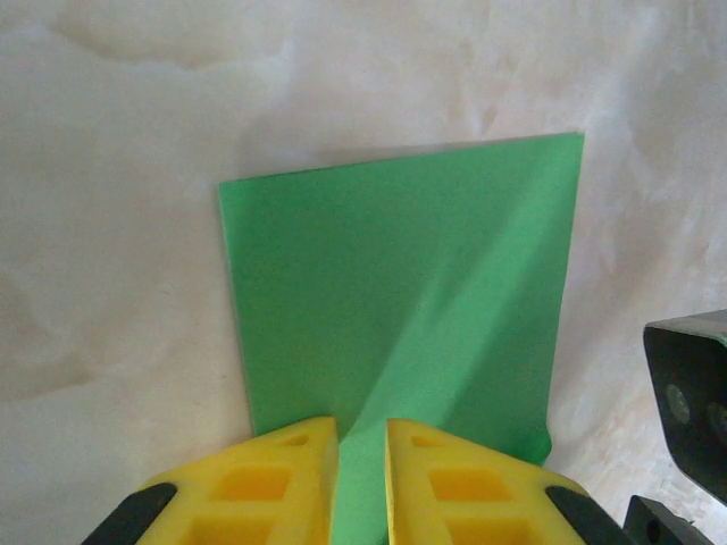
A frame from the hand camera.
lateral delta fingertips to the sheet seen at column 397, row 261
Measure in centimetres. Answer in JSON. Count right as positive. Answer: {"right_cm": 0.7}
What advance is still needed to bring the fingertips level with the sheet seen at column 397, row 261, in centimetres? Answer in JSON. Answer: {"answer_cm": 1.4}
